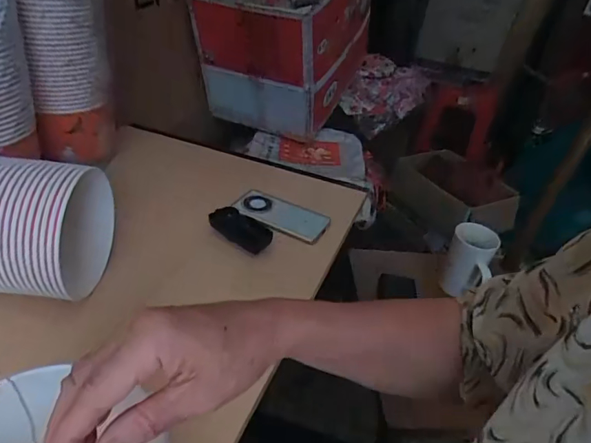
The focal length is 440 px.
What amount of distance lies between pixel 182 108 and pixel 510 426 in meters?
1.296

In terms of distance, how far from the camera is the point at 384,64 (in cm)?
174.5

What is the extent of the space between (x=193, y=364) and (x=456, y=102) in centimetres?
223.1

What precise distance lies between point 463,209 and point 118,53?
4.130ft

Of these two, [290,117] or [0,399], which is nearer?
[0,399]

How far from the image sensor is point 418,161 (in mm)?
1669

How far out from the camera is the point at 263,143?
52.81 inches

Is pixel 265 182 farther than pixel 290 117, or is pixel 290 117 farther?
pixel 290 117

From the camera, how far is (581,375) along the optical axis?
9.50 inches

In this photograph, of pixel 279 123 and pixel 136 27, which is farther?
pixel 279 123

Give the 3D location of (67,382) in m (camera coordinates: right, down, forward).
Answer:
(-0.130, 0.092, 0.246)

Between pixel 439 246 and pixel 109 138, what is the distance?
124.1 centimetres

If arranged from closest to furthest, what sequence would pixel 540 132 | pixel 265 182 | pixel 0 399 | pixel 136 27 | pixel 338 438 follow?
pixel 0 399, pixel 338 438, pixel 265 182, pixel 136 27, pixel 540 132

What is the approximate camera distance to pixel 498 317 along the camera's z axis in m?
0.338

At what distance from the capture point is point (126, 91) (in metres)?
1.301

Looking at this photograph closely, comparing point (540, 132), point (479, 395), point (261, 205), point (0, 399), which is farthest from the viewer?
point (540, 132)

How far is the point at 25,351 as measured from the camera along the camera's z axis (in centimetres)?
53.4

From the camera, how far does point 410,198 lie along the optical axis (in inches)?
62.59

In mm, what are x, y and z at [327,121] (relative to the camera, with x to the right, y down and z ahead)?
(106, -332, 1453)

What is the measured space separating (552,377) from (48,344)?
0.562 meters

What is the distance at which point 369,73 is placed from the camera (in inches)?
65.71

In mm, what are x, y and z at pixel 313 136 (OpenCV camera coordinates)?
(58, -285, 1458)

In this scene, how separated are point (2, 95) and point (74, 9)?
7.24 inches
